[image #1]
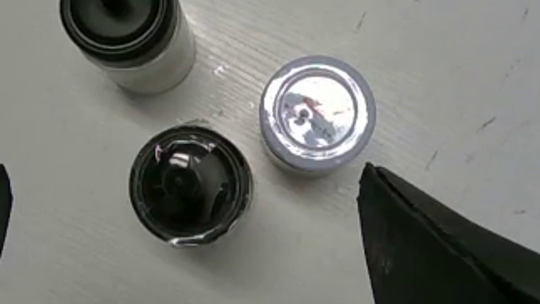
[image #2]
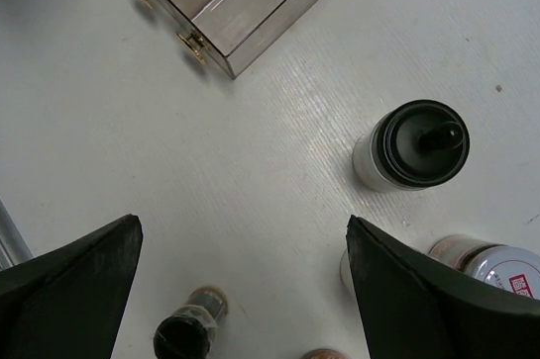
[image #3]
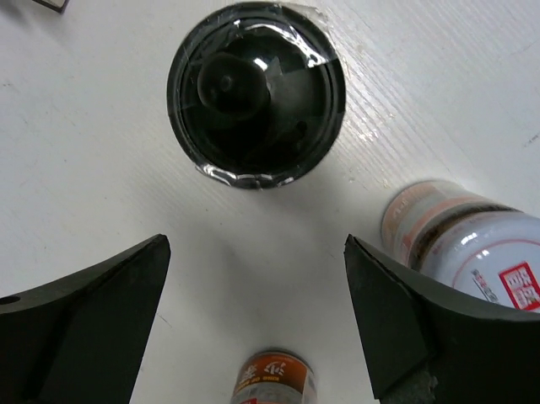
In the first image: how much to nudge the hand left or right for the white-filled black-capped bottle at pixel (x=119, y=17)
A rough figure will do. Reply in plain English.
Just about 43 mm to the left.
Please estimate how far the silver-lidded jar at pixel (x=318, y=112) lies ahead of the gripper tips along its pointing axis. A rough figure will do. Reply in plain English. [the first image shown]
Roughly 135 mm.
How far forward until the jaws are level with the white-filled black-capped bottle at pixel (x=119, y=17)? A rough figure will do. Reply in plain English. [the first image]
About 174 mm.
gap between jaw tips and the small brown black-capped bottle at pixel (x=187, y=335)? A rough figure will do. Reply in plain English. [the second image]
162 mm, roughly.
